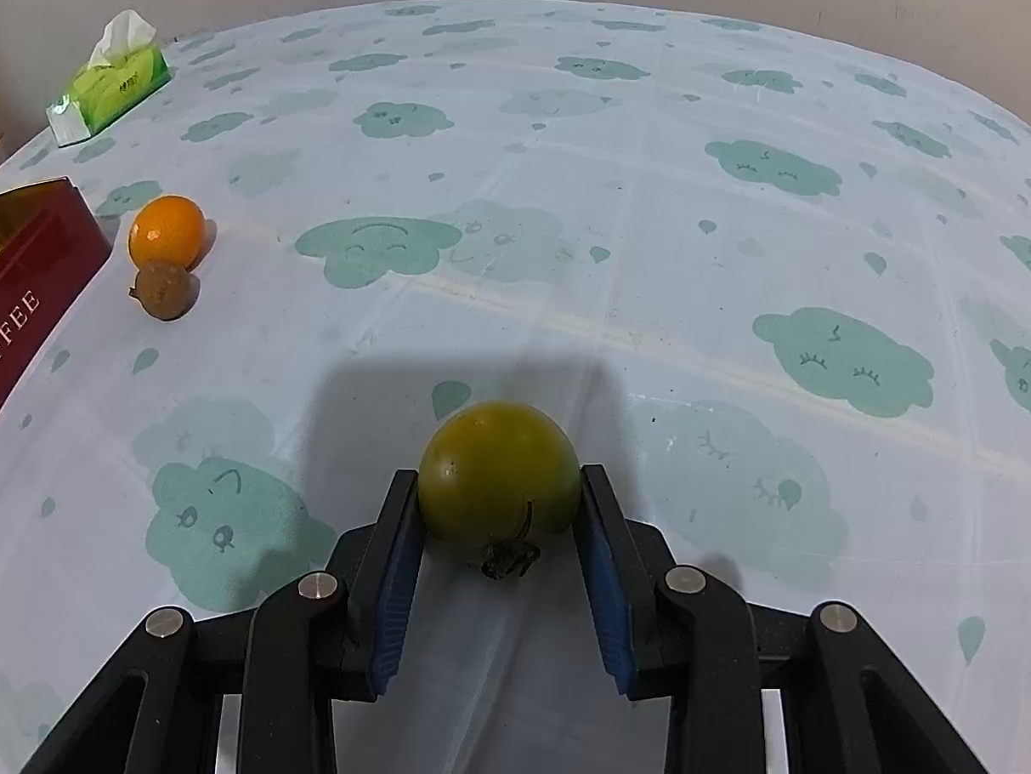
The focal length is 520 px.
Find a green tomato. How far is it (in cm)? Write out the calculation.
Location: (499, 485)
Edges: (431, 437), (566, 529)
Size in pixels = √((566 − 431)² + (529 − 437)²) = 163 px
Real size ≈ 3.4 cm
Depth = focal length × real size / size in pixels = 520 × 3.4 / 163 = 10.8 cm
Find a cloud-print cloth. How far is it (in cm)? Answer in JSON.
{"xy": [671, 217], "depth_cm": 19.7}
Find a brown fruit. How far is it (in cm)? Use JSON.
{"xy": [163, 291], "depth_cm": 17.2}
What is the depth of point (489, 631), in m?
0.106
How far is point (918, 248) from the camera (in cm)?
18.0
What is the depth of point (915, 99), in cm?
30.5
